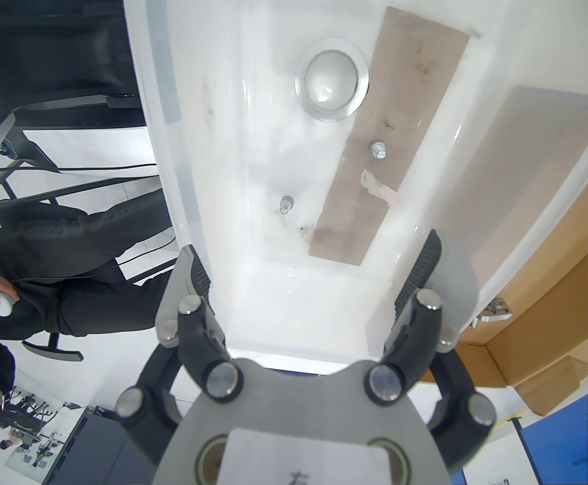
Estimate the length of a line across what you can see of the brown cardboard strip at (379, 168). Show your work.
Real size ≈ 21.4 cm
Edges: (348, 263), (429, 20)
Size in pixels = √((429 − 348)² + (263 − 20)²) = 256 px
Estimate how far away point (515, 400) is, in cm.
217.9
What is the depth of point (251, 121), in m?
0.177
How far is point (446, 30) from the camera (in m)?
0.137
